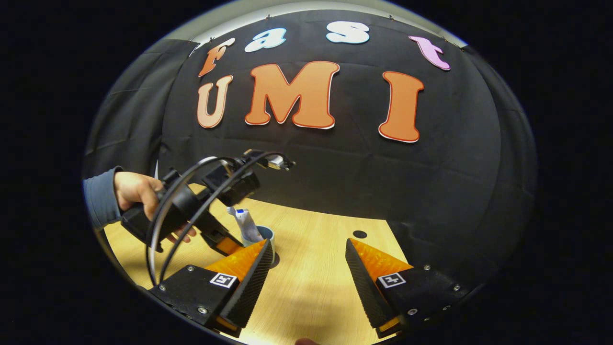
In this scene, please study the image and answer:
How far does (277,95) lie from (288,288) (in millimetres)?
693

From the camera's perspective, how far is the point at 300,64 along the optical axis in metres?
0.426

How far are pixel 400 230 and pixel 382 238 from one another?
165 millimetres

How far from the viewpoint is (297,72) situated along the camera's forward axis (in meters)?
0.440

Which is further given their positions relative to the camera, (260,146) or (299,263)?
(260,146)

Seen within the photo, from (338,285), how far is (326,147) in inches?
19.52

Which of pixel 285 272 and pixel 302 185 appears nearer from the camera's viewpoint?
pixel 285 272

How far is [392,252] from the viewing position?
0.414 metres

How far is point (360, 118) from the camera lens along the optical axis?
461 millimetres

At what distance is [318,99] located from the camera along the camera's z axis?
18.29 inches

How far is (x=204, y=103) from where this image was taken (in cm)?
58.3

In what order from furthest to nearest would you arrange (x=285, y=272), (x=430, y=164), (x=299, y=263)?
(x=430, y=164), (x=299, y=263), (x=285, y=272)

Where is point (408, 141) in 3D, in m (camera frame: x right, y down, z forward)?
(0.349, -0.140, 0.442)

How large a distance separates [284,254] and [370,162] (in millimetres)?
448

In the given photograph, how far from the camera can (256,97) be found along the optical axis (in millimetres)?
513

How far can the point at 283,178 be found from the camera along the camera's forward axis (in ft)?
2.028

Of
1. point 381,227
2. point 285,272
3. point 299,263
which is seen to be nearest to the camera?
point 285,272

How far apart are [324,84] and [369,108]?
17.8 cm

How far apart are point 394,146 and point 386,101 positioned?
180 millimetres

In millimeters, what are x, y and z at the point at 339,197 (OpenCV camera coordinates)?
(123, 92, 594)

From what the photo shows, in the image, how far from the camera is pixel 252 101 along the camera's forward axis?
0.523m

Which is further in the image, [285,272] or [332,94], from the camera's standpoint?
[332,94]

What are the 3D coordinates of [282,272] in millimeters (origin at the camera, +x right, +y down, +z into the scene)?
(-69, 289, 329)
